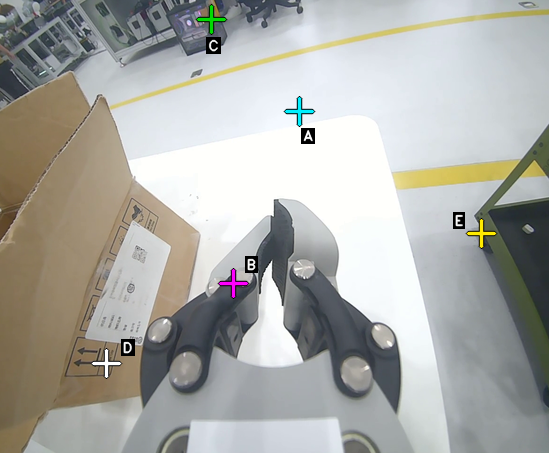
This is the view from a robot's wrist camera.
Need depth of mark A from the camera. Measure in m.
1.431
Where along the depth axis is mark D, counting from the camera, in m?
0.207
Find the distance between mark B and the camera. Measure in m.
0.085
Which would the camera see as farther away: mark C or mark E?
mark C
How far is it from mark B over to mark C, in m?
3.066
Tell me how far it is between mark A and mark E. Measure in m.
1.177
